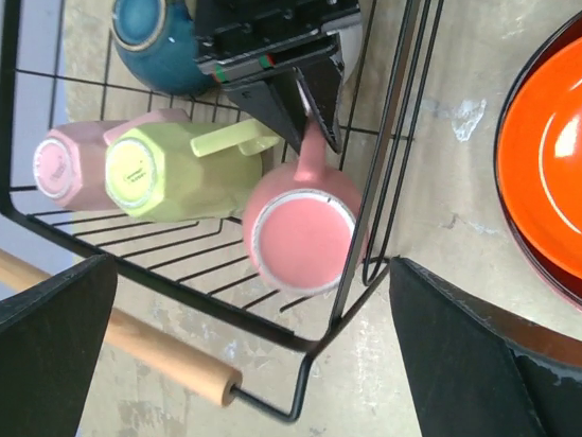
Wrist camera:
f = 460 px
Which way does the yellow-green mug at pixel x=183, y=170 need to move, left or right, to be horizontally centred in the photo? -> Right
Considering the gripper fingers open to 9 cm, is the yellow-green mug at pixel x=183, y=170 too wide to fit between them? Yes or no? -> No
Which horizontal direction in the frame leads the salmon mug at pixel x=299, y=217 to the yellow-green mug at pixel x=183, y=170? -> Left
